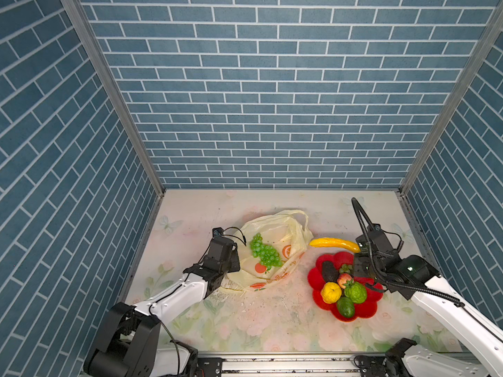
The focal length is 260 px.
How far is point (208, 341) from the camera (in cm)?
81.0
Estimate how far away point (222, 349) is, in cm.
79.5
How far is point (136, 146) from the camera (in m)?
1.05
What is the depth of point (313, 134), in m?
1.04
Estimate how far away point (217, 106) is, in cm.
94.5
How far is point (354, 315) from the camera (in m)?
0.81
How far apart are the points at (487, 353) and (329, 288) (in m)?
0.46
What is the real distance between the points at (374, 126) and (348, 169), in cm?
22.4
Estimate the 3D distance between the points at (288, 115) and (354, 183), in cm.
49.8
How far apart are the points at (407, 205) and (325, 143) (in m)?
0.53
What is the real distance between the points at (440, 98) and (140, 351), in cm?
116.2
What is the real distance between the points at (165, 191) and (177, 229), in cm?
25.5
